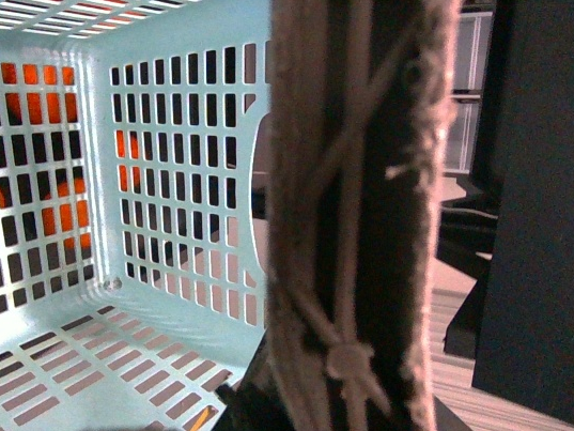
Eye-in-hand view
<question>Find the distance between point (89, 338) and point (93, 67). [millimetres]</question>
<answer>Roughly 205 mm in a straight line.</answer>
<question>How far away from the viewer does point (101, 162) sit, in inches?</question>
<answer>Approximately 13.4 in.</answer>
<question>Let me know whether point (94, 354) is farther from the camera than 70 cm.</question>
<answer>No.</answer>
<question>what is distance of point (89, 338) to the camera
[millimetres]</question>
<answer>Roughly 315 mm from the viewpoint.</answer>
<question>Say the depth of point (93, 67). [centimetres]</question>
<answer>It's roughly 31.6 cm from the lens.</answer>
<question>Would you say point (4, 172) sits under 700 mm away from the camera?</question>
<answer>Yes.</answer>
